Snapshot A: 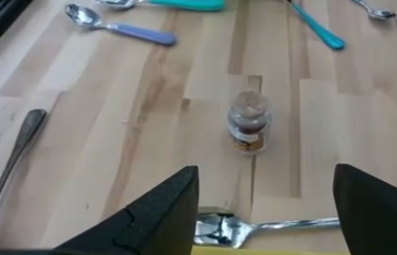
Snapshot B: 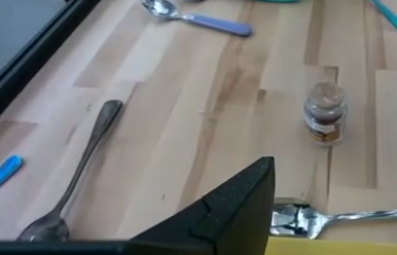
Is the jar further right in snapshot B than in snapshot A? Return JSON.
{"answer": "yes"}
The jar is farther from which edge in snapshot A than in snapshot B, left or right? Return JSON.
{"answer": "right"}
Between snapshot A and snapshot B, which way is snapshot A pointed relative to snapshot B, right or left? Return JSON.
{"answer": "right"}
